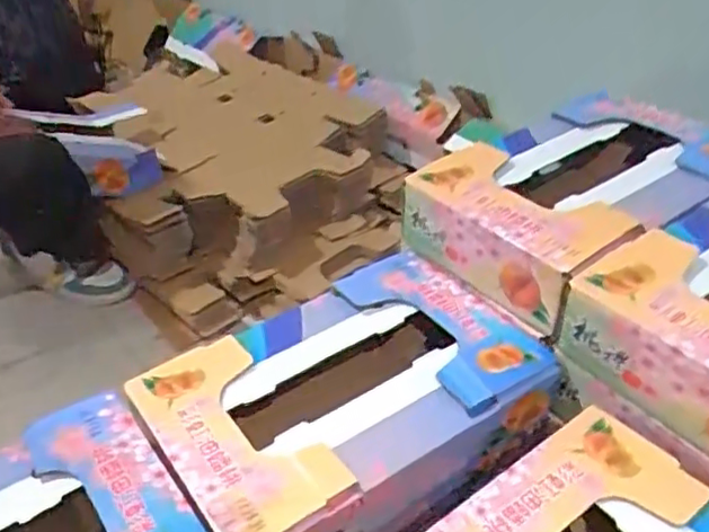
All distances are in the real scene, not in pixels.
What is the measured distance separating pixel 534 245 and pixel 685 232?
16.0 cm

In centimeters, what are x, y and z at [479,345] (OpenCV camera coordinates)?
(13.5, 8.6, 76.6)

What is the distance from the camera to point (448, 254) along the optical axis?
84.9 cm

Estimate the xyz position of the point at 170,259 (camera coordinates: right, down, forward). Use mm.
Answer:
(-351, -12, 1321)

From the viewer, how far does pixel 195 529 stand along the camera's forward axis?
587mm

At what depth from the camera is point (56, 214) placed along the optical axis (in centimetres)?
122.6

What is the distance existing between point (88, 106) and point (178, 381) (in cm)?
106.8

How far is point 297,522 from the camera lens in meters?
0.602

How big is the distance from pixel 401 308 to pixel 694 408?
31.4 cm

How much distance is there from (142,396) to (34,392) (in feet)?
2.051

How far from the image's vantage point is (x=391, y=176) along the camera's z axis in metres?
1.446

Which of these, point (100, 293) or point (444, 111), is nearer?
point (100, 293)

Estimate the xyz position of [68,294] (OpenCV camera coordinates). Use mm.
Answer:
(-573, 58, 1374)

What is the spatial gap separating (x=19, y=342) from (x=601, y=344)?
3.263ft

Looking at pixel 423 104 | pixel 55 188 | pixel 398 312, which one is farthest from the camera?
pixel 423 104

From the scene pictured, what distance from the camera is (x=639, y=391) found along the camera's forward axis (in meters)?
0.690

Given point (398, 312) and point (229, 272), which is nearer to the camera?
point (398, 312)

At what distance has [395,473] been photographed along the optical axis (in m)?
0.649

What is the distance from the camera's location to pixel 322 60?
5.460 ft

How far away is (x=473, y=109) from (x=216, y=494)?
1.099m

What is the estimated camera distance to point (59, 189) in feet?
3.820

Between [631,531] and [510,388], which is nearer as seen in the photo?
[631,531]

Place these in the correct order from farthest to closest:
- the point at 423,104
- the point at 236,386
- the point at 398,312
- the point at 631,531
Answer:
1. the point at 423,104
2. the point at 398,312
3. the point at 236,386
4. the point at 631,531
